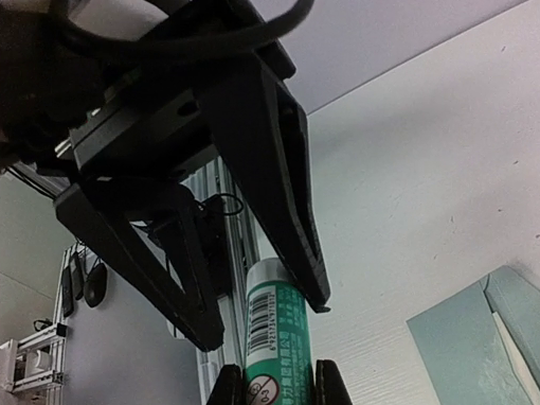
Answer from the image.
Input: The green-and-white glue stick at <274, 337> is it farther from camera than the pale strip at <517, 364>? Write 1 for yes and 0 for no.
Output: 0
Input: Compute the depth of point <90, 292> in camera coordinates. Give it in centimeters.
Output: 70.3 centimeters.
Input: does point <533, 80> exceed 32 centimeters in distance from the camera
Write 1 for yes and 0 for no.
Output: 1
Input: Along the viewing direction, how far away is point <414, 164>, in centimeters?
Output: 48.1 centimeters.
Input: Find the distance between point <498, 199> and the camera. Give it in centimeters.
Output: 38.6 centimeters.
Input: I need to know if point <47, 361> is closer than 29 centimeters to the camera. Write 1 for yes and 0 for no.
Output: 0
